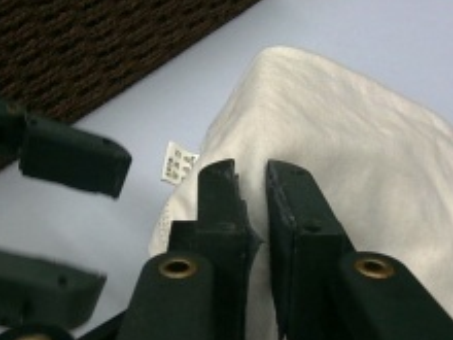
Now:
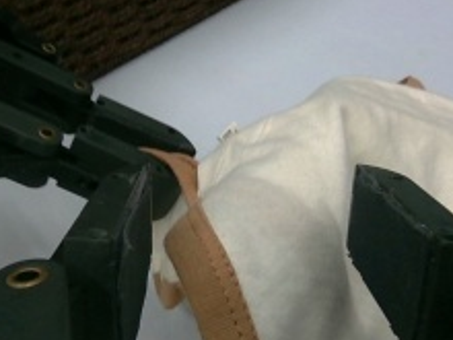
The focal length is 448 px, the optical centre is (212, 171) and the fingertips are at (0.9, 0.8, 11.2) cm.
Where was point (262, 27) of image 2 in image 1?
[222, 68]
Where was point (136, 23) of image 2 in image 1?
[96, 74]
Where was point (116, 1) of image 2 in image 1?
[73, 55]
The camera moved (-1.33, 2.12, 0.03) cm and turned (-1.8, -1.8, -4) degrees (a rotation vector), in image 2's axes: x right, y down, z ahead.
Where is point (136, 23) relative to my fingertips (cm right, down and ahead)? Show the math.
Match in image 1: (96, 74)
Lens distortion: small
Corrected for the turn = (96, 74) rotated by (1.8, 1.8, 4) degrees = (118, 53)
Disparity in y = 53 - 23 = 30 px
Pixels from centre = 53 - 171 = -118 px
Depth = (focal length * move down - pixels from centre * move ahead) / disparity = (448 * 2.12 - (-118) * 0.03) / 30 = (949.76 - (-3.54)) / 30 = 953.3 / 30 = 31.8 cm
Right of the camera = (x - centre x) * depth / focal length = (136 - 212) * 31.8 / 448 = -5.4 cm
Down from the camera = (y - centre y) * depth / focal length = (23 - 171) * 31.8 / 448 = -10.5 cm
Offset = (right, down, depth) - fingertips = (-5.4, -10.5, 31.8) - (0.9, 0.8, 11.2) = (-6.3, -11.3, 20.6) cm
Between the fingers? no
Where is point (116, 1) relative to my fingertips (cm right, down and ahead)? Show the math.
Match in image 1: (73, 55)
Lens distortion: small
Corrected for the turn = (73, 55) rotated by (1.8, 1.8, 4) degrees = (96, 32)
Disparity in y = 32 - 1 = 31 px
Pixels from centre = 32 - 171 = -139 px
Depth = (focal length * move down - pixels from centre * move ahead) / disparity = (448 * 2.12 - (-139) * 0.03) / 31 = (949.76 - (-4.17)) / 31 = 953.93 / 31 = 30.8 cm
Right of the camera = (x - centre x) * depth / focal length = (116 - 212) * 30.8 / 448 = -6.6 cm
Down from the camera = (y - centre y) * depth / focal length = (1 - 171) * 30.8 / 448 = -11.7 cm
Offset = (right, down, depth) - fingertips = (-6.6, -11.7, 30.8) - (0.9, 0.8, 11.2) = (-7.5, -12.5, 19.6) cm
Between the fingers? no
